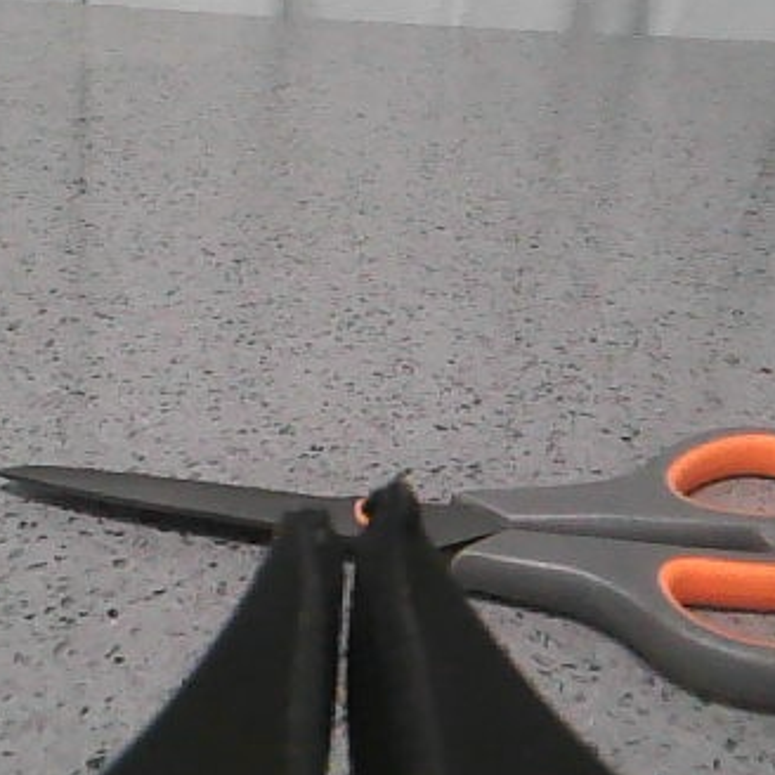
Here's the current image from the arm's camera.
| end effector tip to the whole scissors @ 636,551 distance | 12.9 centimeters |
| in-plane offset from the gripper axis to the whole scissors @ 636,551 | right: 5.8 centimeters / down: 6.2 centimeters |
